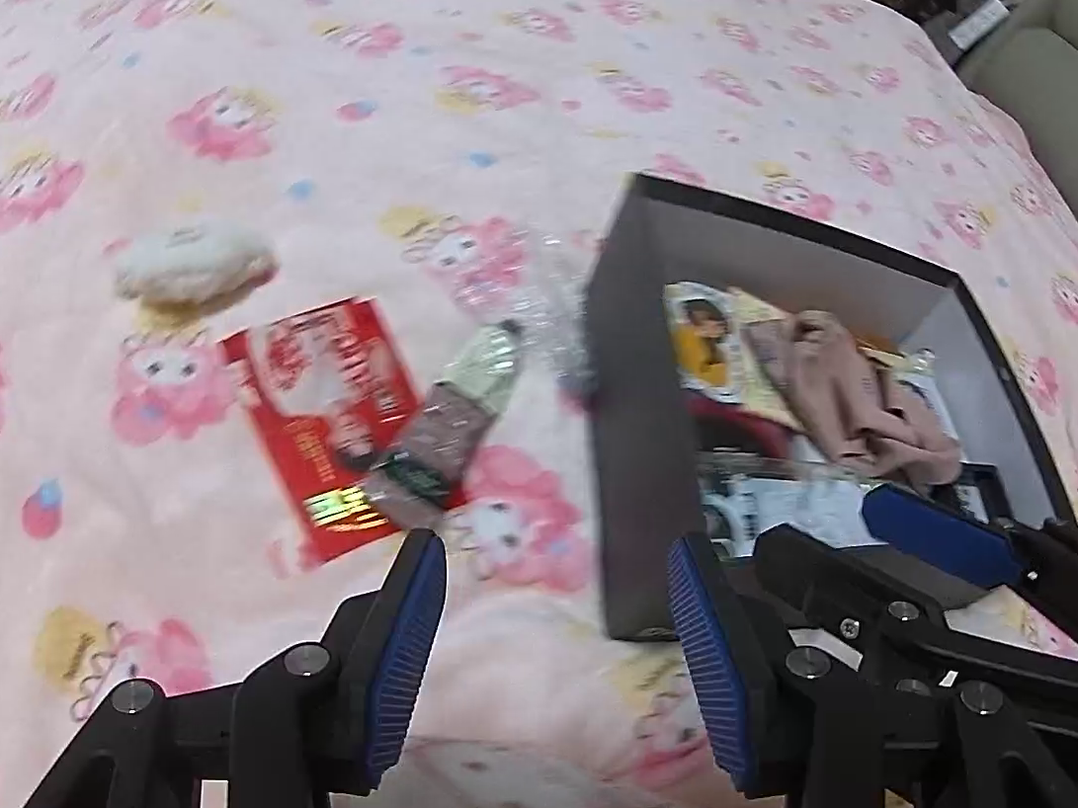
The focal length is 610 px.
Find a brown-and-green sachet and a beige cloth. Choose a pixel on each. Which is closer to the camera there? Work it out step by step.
Brown-and-green sachet: at (448, 430), depth ≈ 30.6 cm
Beige cloth: at (863, 400), depth ≈ 34.5 cm
Depths: 30.6 < 34.5
Closer: brown-and-green sachet
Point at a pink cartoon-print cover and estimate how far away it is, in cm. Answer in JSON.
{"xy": [260, 74], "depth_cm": 41.7}
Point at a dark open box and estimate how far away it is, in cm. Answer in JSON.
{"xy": [635, 380], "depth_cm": 29.7}
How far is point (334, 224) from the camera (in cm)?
37.0
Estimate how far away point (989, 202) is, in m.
0.644
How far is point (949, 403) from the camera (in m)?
0.409
